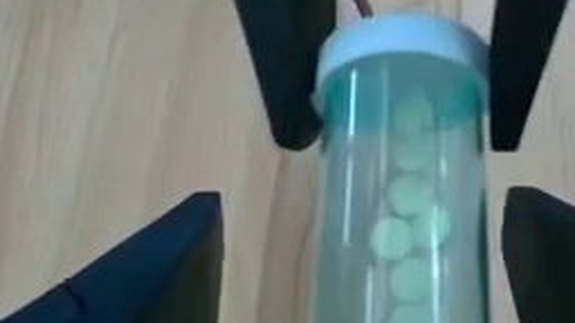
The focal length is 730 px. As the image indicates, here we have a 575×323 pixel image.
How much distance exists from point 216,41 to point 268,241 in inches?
3.09

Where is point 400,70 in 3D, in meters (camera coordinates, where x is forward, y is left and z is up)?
(0.098, -0.015, 0.012)

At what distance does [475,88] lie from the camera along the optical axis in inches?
3.94

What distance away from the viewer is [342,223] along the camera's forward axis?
0.318 feet

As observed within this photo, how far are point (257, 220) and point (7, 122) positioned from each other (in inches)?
4.49

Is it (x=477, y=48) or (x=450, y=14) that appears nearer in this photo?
(x=477, y=48)

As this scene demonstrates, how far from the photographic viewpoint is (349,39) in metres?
0.101

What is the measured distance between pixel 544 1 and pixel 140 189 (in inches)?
7.08

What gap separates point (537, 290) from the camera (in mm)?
94

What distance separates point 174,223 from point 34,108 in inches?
7.98

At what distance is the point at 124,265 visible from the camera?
81 mm

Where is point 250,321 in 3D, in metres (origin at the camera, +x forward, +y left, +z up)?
(0.221, 0.011, -0.047)

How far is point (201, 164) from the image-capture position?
9.64 inches

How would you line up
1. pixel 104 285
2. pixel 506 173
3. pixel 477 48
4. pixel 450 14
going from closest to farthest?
pixel 104 285
pixel 477 48
pixel 506 173
pixel 450 14

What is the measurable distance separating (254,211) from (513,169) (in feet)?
0.584

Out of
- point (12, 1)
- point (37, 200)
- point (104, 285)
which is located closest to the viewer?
point (104, 285)

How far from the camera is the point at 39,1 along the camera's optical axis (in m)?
0.299

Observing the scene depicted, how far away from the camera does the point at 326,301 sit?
0.314 feet

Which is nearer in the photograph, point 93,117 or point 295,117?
point 295,117

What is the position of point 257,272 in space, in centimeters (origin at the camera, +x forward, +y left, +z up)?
(22.6, 0.9, -3.3)

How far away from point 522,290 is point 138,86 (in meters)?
0.192

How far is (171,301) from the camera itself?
79mm

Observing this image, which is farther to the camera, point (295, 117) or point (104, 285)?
point (295, 117)
